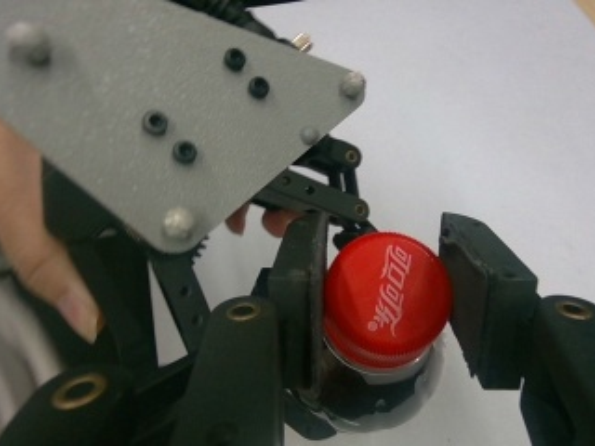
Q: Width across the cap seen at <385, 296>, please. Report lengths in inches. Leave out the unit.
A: 1.1
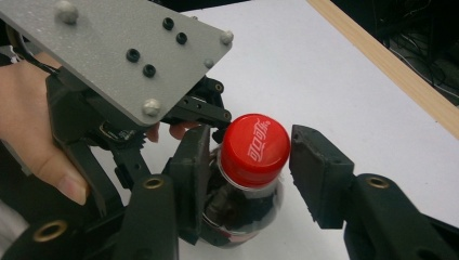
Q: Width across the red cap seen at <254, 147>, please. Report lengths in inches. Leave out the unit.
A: 1.2
